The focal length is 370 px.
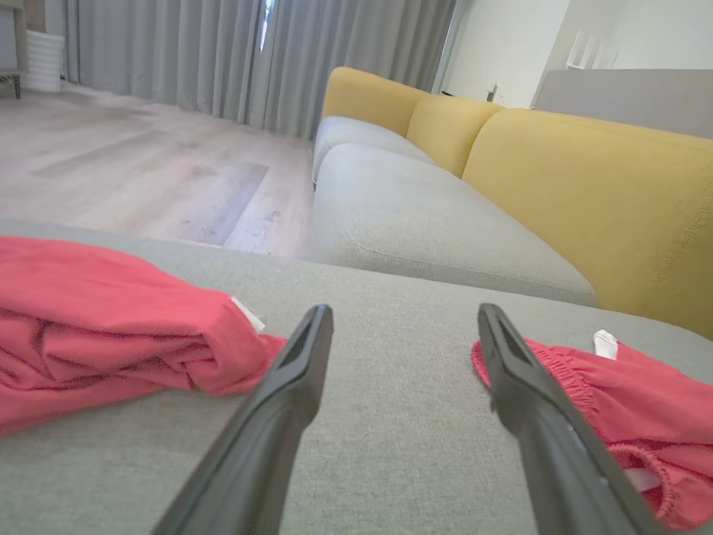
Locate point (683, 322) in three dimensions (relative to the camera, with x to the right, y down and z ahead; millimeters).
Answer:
(671, 111, 673)

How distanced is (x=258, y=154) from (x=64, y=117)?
3.334ft

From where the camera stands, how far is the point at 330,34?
3225 mm

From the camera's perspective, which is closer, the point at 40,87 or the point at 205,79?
the point at 40,87

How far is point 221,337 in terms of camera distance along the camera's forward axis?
0.190 m

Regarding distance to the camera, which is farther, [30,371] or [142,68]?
[142,68]

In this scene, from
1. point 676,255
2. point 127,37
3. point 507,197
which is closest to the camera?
point 676,255

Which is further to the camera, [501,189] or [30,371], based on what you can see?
[501,189]

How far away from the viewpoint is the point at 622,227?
72.8 cm

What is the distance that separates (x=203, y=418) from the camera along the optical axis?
0.664ft

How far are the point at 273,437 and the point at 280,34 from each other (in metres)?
3.745

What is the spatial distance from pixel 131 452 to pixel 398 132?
276.6 cm

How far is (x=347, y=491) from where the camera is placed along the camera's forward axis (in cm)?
17.9

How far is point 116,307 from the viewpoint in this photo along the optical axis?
196 millimetres

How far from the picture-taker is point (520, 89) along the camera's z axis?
1.856 meters

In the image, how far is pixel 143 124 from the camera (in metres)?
2.493

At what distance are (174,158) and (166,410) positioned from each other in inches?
80.48

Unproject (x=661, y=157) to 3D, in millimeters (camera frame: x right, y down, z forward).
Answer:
(621, -227, 688)

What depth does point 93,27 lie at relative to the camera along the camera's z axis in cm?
307.4

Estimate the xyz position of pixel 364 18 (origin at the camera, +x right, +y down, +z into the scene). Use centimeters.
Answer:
(6.9, -208.3, 318.9)

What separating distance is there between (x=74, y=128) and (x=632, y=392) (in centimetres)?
255.1

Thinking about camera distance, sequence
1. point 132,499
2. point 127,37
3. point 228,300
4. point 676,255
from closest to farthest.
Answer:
point 132,499 → point 228,300 → point 676,255 → point 127,37

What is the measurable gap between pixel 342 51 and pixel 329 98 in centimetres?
88.1
